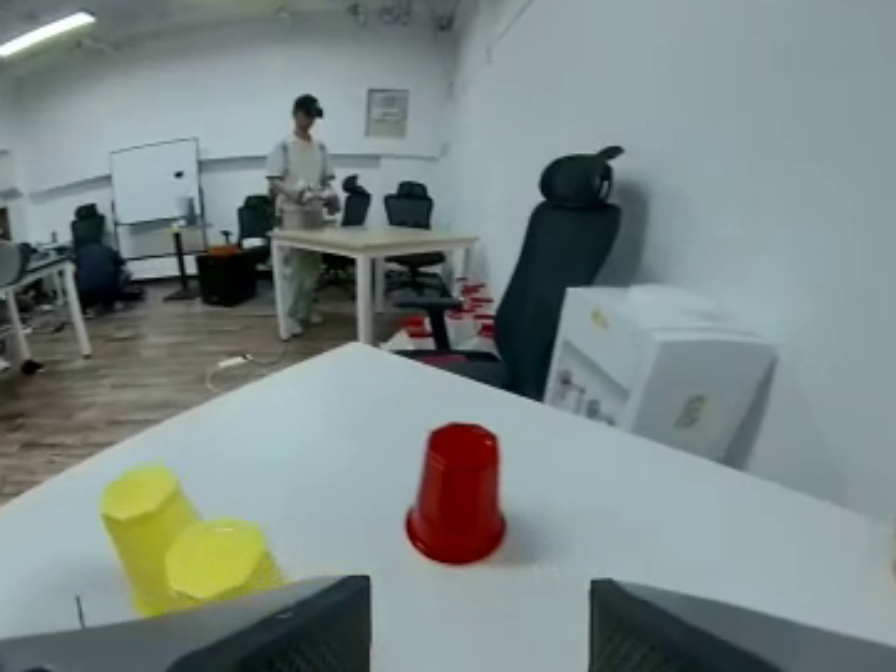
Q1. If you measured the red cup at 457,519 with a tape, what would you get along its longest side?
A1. 3.7 inches

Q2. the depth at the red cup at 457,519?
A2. 9.0 inches

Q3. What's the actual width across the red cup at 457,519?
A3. 2.0 inches

